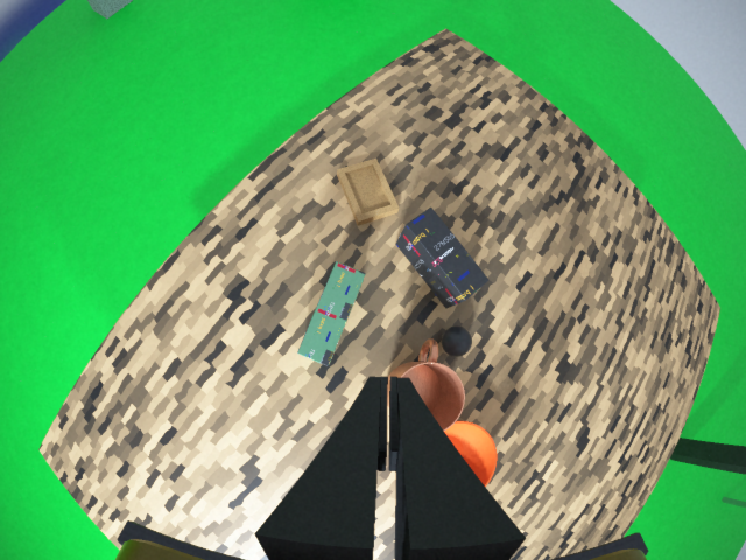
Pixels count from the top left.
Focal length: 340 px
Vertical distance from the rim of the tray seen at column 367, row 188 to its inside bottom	0.8 centimeters
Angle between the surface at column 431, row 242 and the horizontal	0°
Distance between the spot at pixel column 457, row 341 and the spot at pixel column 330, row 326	15.7 centimeters
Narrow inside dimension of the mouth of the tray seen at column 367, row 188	4.2 centimeters
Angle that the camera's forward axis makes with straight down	13°
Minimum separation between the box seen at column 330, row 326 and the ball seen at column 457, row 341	12.0 centimeters
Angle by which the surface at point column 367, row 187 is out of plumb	90°
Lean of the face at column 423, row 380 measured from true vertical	90°
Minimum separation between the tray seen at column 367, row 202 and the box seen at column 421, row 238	3.4 centimeters
